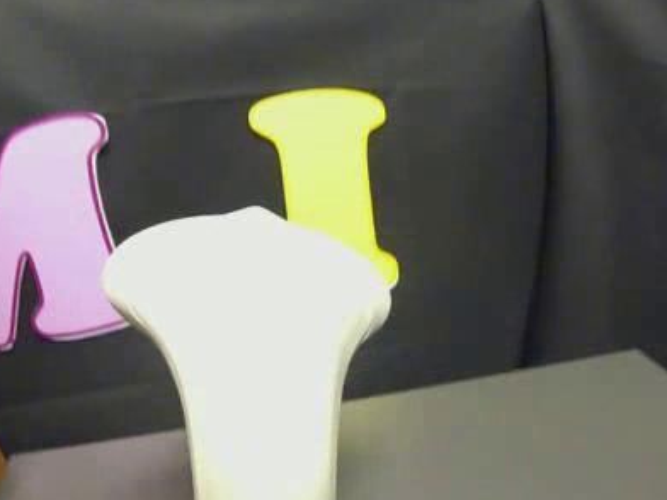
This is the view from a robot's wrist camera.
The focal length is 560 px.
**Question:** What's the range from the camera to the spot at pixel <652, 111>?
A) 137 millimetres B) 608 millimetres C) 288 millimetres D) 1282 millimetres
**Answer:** B

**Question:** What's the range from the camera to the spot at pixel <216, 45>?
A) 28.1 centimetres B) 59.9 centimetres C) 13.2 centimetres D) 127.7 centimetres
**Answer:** B

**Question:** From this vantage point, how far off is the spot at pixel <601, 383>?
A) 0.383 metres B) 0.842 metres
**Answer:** A

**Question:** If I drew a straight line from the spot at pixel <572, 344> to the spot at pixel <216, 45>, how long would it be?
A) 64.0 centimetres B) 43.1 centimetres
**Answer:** A

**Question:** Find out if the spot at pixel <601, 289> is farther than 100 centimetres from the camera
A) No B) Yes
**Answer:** A

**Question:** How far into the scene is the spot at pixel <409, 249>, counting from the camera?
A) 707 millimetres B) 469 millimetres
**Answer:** A

